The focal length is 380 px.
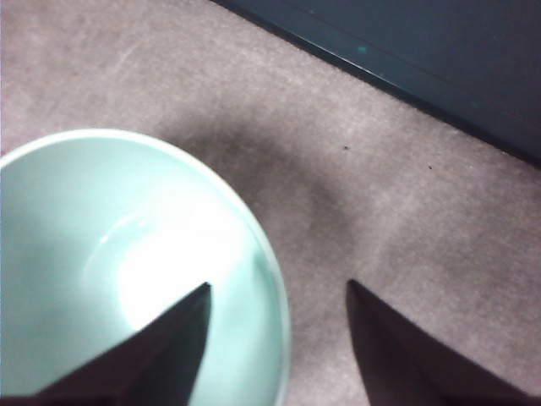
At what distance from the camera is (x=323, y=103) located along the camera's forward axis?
0.533 ft

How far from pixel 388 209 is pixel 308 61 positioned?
72mm

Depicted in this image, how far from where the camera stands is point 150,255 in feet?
0.55

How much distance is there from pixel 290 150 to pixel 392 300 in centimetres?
7.4

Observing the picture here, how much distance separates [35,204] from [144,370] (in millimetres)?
96

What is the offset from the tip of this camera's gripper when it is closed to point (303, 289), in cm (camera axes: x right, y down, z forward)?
(1.0, 0.7, 3.6)

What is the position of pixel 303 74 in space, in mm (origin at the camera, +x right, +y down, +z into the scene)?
(11, -55, 165)

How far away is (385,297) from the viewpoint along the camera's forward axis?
153mm

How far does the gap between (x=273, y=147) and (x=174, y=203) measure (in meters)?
0.05

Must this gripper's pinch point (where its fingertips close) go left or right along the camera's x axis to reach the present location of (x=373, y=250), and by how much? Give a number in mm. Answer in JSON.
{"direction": "right", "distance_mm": 38}

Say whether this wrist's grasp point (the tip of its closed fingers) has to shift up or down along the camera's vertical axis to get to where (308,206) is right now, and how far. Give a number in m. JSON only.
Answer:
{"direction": "up", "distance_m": 0.028}

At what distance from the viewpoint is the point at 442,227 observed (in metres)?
0.15

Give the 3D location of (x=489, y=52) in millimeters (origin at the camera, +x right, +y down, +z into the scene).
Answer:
(84, -59, 151)

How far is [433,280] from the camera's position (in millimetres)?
151

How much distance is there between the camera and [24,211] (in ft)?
0.46

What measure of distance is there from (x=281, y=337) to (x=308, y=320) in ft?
0.17

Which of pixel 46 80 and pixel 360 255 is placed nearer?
pixel 360 255

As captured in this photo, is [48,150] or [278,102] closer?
[48,150]

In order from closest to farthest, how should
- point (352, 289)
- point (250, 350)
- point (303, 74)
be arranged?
point (352, 289) → point (250, 350) → point (303, 74)

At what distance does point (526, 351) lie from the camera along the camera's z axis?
144mm

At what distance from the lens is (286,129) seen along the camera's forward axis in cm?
16.4

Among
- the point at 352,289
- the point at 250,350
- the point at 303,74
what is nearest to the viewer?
the point at 352,289

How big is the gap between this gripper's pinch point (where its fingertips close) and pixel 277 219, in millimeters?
45

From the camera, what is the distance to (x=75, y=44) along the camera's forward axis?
0.18 meters

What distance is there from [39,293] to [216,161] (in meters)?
0.09

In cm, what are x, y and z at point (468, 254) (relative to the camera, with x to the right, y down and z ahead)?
(7.5, 2.0, 15.0)

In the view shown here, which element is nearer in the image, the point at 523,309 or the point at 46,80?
the point at 523,309
